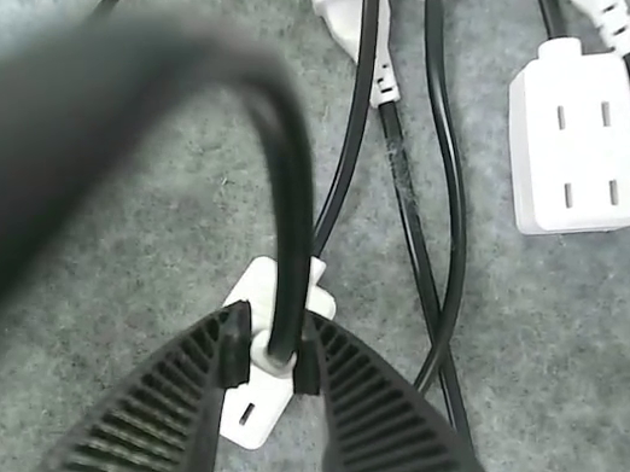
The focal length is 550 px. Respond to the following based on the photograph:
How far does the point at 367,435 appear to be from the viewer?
9.2cm

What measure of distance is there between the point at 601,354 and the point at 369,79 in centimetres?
11.4

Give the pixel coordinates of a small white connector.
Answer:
(255, 408)

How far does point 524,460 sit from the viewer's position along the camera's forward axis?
17.7 cm

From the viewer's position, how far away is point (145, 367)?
0.10 m

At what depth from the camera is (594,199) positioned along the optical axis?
157 millimetres

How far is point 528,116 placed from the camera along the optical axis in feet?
0.52

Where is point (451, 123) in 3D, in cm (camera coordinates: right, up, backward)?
(4.5, 3.7, -18.3)

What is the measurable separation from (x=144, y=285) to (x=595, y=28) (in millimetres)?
171

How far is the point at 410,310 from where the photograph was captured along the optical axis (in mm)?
184

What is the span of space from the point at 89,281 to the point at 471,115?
14.3 centimetres

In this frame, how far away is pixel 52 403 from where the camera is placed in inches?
7.10

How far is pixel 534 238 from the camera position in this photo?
0.18m

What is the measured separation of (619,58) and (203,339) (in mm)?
142

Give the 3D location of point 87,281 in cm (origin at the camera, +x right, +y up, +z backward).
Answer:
(-7.9, -1.6, -18.7)
